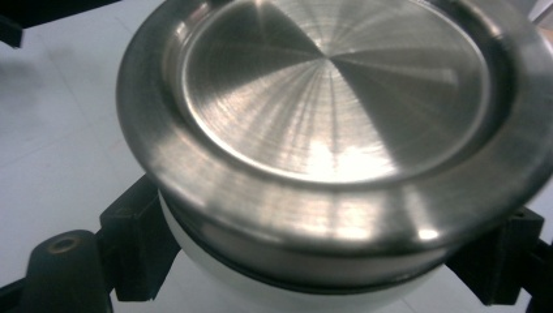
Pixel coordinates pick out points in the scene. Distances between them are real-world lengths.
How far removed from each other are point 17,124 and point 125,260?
0.28 meters

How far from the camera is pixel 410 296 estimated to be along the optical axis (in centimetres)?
15.6

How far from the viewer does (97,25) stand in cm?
36.3

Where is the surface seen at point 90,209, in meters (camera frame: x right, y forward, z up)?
(-0.132, 0.202, -0.037)

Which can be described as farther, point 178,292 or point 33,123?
point 33,123

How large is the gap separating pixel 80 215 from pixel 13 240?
0.136 feet

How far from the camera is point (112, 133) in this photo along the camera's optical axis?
0.807 ft

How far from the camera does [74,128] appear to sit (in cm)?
25.2

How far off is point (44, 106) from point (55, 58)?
0.09m

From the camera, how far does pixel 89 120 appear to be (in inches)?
10.15

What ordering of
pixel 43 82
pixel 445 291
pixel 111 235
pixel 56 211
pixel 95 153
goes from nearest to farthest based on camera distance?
pixel 111 235
pixel 445 291
pixel 56 211
pixel 95 153
pixel 43 82

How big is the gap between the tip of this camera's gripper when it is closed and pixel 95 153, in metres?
0.20

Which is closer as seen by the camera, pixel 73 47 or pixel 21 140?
pixel 21 140

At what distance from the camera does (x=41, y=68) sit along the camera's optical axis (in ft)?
1.02

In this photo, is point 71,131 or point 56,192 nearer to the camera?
point 56,192

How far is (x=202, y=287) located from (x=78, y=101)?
0.23 meters

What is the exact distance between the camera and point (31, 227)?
19.4cm

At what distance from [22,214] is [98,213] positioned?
55mm

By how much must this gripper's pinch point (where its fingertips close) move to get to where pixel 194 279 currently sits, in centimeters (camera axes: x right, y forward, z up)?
(-5.7, 5.7, -6.5)

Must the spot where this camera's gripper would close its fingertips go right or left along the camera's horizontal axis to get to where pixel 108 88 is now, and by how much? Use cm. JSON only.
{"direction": "left", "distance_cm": 17.8}

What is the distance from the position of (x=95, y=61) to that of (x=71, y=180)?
164 millimetres

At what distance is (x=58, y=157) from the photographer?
9.15 inches

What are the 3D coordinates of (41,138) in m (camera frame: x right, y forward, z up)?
(-0.205, 0.245, 0.016)

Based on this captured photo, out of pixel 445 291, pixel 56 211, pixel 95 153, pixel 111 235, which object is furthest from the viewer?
pixel 95 153

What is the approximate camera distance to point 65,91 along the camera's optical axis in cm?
28.4

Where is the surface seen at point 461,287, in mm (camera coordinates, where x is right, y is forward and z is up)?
(104, 157, -73)

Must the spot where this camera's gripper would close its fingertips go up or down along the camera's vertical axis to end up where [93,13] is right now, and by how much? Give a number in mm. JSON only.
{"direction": "up", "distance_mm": 204}
